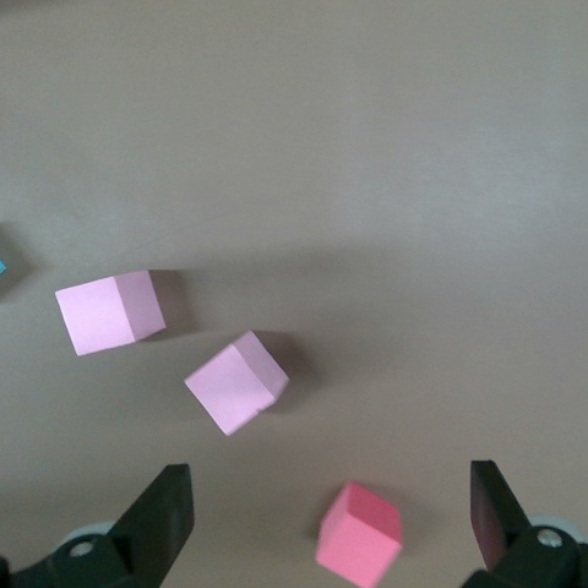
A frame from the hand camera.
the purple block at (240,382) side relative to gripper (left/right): left
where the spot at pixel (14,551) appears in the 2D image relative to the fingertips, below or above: below
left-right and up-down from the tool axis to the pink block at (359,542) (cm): right 0.9; down 20.2
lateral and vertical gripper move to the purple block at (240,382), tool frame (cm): left 9.8; down 4.8
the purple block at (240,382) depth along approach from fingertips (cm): 25.9
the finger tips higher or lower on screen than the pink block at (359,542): higher
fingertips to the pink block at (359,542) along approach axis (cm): 25.6
